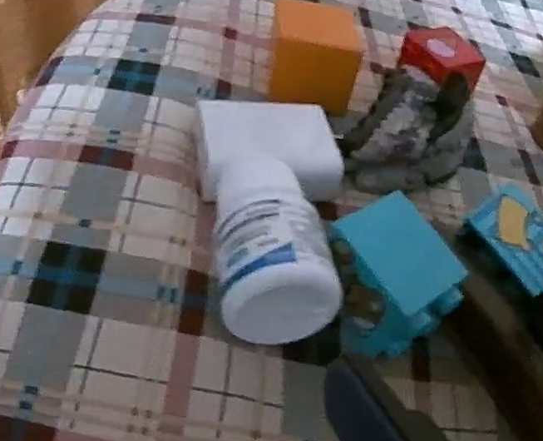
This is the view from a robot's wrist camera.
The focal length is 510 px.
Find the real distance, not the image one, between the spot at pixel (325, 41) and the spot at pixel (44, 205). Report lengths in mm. 137
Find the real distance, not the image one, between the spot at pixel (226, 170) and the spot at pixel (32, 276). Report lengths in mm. 76
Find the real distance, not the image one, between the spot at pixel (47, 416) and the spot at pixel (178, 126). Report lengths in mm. 128
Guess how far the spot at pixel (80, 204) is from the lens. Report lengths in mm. 170
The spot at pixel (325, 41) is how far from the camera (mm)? 214
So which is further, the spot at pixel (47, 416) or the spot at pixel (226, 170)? spot at pixel (226, 170)
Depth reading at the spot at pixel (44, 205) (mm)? 166
